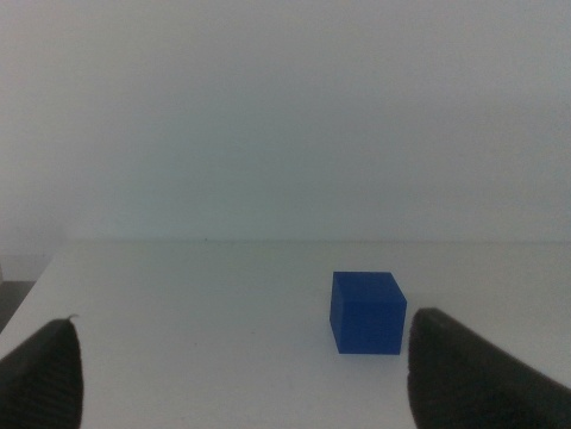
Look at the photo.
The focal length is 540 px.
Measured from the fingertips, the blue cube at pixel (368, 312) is 33.7 cm away.
